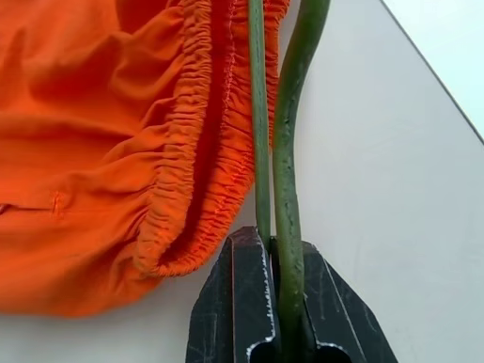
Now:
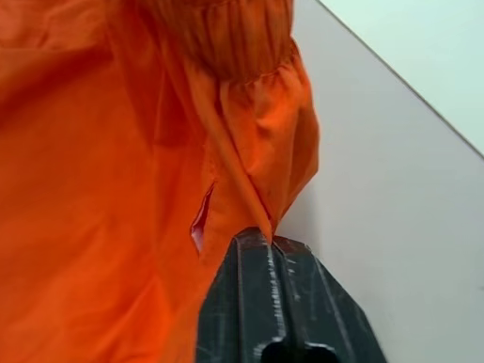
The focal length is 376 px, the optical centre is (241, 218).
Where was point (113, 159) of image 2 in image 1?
hidden
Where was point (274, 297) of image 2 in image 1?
on the gripper
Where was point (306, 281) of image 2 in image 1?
on the gripper
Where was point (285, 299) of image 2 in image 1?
on the gripper
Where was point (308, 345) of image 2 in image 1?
on the gripper
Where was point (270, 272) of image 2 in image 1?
on the gripper
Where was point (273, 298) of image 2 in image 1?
on the gripper
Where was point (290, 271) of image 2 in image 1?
on the gripper
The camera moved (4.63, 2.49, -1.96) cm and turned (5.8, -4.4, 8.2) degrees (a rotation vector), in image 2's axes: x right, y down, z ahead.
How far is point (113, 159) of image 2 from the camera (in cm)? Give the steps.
Same point in image 1: hidden, so can't triangulate
Estimated depth ≈ 20.7 cm
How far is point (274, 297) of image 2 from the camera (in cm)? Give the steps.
Same point in image 1: it moves with the camera, so can't triangulate
Estimated depth ≈ 6.5 cm
